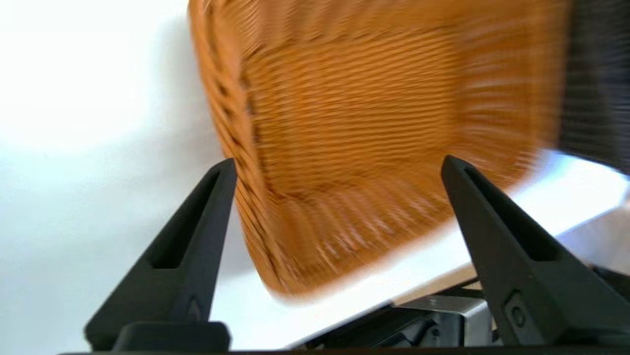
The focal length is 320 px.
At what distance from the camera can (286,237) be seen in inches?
8.92

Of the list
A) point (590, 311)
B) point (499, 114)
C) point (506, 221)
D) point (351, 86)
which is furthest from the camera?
point (499, 114)

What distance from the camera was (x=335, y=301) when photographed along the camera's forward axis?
332 millimetres

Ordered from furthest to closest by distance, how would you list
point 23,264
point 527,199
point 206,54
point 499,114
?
point 527,199
point 499,114
point 23,264
point 206,54

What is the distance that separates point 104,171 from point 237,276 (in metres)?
0.131

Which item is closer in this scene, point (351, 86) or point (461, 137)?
point (351, 86)

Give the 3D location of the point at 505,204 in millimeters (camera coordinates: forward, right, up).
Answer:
(94, 55, -7)

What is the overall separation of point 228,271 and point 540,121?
31.1 cm

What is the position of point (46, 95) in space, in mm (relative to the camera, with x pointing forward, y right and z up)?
(190, -165, 52)

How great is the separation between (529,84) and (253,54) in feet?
0.801

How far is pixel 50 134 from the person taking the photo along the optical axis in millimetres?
194

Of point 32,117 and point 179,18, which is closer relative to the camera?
point 32,117

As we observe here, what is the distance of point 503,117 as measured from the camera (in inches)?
11.96

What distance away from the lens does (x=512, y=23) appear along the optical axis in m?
0.272

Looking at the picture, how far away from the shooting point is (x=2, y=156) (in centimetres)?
18.6

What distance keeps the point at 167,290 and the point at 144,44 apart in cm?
19.8

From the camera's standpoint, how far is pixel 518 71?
0.938 ft

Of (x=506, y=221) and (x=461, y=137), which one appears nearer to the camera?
(x=506, y=221)

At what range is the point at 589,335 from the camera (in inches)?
2.39

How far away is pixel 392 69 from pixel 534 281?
0.251 metres

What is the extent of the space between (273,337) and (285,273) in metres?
0.143

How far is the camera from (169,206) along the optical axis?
0.236 m

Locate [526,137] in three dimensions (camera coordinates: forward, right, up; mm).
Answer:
(297, 195, 41)
